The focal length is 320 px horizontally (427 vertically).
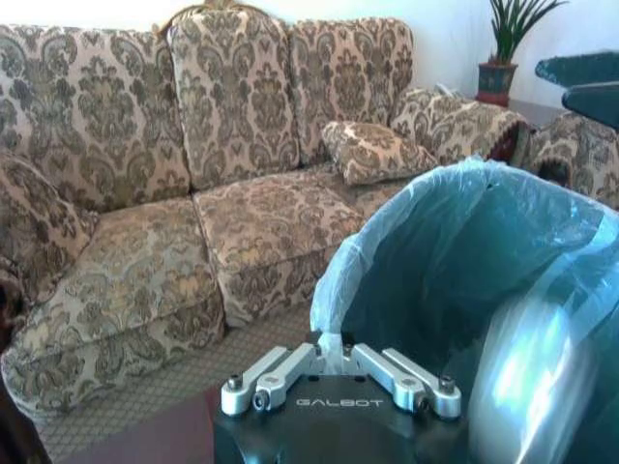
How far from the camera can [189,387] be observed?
3.161 ft

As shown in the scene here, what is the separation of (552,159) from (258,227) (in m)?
1.206

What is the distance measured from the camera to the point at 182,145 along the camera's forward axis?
1376 millimetres

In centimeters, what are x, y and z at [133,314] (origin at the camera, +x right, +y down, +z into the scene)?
(-49.4, 16.7, 86.4)

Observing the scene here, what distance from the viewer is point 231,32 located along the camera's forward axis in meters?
1.389

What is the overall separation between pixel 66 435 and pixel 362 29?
174.0 centimetres

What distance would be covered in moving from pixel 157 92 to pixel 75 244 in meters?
0.561

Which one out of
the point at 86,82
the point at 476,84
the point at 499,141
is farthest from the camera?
the point at 476,84

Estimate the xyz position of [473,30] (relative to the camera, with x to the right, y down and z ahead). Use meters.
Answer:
(1.205, -1.145, 2.344)

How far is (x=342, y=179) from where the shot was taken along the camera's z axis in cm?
146.2

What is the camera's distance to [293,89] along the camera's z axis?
5.120 ft

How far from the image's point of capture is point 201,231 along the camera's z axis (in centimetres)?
115.5

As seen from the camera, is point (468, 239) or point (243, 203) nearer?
point (468, 239)

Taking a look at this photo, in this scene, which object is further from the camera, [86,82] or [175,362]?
[86,82]

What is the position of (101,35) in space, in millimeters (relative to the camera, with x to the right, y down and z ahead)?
(-817, -575, 1208)

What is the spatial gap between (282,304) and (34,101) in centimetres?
104.8

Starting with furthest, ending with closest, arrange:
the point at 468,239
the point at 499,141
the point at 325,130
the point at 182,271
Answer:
the point at 325,130 > the point at 499,141 > the point at 182,271 > the point at 468,239

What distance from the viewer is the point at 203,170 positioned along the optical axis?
55.75 inches

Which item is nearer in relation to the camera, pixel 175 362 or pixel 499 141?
pixel 175 362

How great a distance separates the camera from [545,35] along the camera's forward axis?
260.4 centimetres

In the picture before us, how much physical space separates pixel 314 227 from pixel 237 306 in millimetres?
334

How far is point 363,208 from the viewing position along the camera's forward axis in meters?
1.271

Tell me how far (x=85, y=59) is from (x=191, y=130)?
1.335ft
